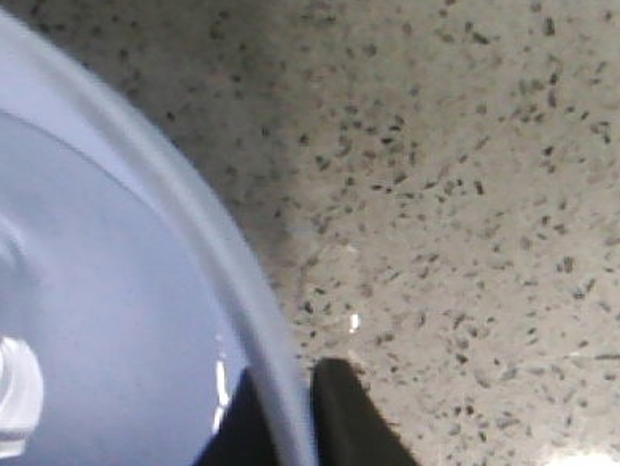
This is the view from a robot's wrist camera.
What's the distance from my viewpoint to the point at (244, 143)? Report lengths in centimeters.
15.7
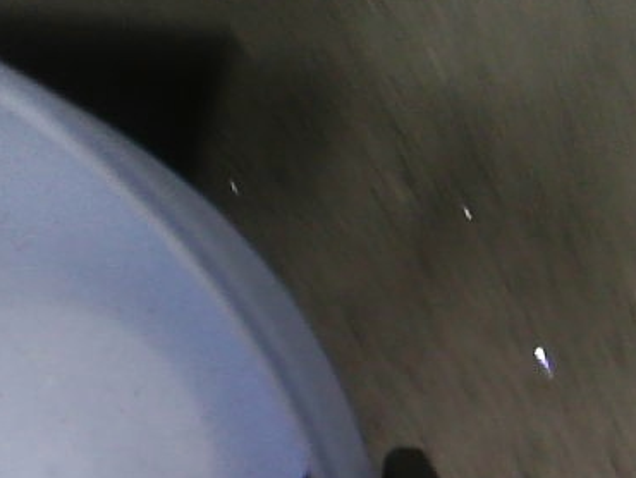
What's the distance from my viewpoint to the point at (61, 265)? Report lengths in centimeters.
14.0
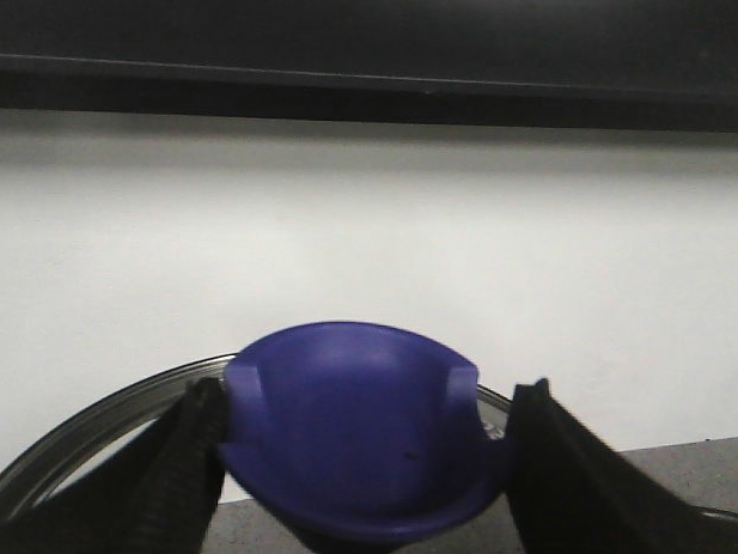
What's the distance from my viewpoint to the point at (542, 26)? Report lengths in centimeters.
28.9
